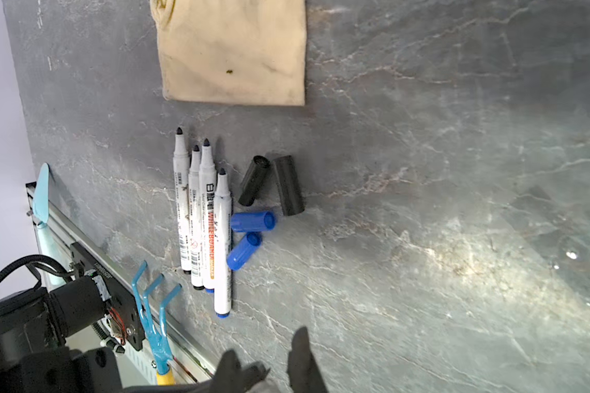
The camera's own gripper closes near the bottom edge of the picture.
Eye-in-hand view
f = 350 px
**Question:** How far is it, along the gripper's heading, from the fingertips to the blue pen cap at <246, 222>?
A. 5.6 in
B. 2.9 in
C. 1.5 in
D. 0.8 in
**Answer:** A

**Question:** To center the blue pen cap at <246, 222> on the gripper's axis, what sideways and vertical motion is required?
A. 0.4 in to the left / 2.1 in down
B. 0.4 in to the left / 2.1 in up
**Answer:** A

